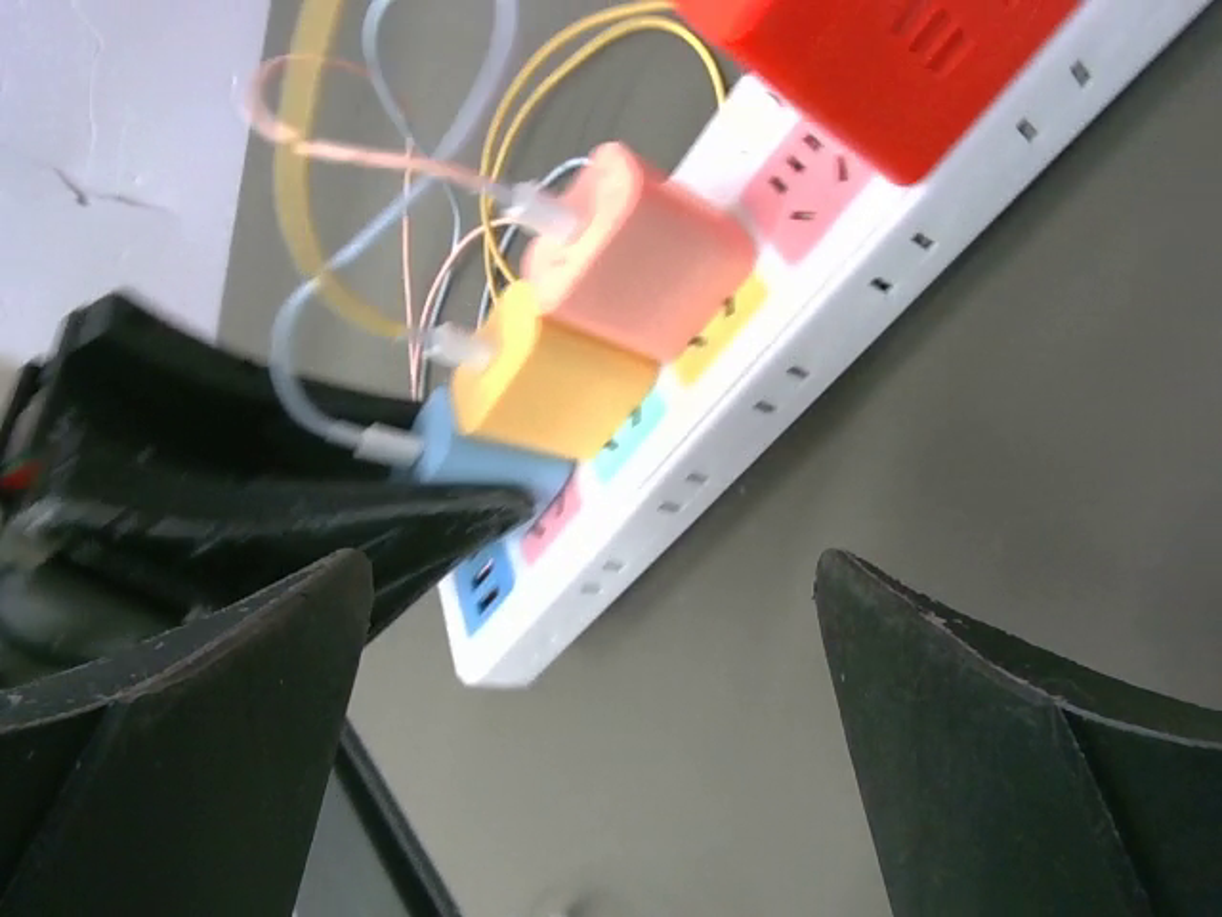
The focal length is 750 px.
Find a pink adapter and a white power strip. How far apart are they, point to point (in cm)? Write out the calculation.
Pink adapter: at (655, 258), depth: about 17.8 cm
White power strip: at (520, 600), depth: about 23.6 cm
Difference across the image: about 10.0 cm
Depth difference = 23.6 - 17.8 = 5.8 cm
Distance = sqrt(difference across the image^2 + depth difference^2) = sqrt(10.0^2 + 5.8^2) = 11.6 cm
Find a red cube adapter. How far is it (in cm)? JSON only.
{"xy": [898, 75], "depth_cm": 14.0}
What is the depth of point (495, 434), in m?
0.203
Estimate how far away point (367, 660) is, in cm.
44.1
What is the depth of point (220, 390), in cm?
21.2
